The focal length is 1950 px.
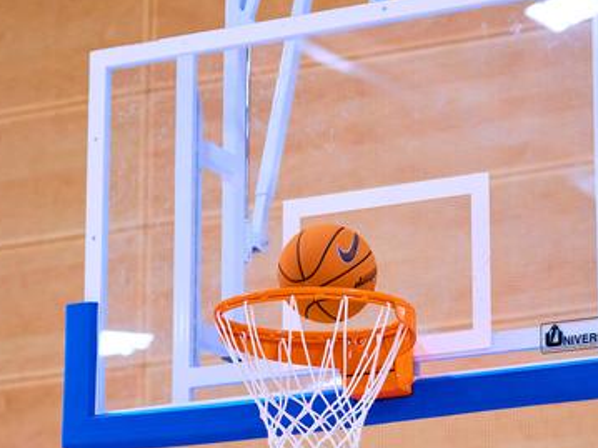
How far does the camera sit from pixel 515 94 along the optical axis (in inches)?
194

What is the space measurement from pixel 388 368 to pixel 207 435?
0.51 m

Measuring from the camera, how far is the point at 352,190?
16.3 ft

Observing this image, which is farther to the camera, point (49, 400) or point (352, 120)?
point (49, 400)

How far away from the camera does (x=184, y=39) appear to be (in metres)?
5.27

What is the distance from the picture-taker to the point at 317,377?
4.81m

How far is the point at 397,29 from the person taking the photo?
16.6 ft

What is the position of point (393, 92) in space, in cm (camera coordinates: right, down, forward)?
(25, -34, 506)

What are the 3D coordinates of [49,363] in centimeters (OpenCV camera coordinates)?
(-95, 53, 742)

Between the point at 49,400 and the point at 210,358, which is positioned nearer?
the point at 210,358

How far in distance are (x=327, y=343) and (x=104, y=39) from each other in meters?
3.26

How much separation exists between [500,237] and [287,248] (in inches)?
20.7

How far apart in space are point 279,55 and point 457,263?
771 mm

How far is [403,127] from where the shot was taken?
5057mm

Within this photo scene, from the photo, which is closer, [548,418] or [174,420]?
[174,420]

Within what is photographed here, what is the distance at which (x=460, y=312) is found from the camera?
4780mm

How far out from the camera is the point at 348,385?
476cm

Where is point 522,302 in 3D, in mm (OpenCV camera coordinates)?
(538, 189, 4690)

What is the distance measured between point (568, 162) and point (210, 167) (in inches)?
39.8

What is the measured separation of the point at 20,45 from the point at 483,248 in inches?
138

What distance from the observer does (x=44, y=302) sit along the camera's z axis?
24.6ft
